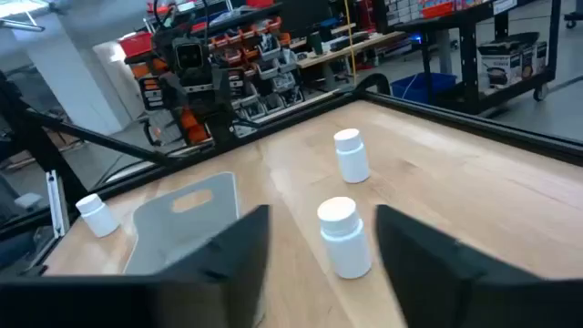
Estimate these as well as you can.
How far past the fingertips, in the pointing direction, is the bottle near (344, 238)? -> roughly 12.3 centimeters
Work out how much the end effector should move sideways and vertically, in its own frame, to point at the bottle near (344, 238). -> right by 3.4 centimeters; down by 9.5 centimeters
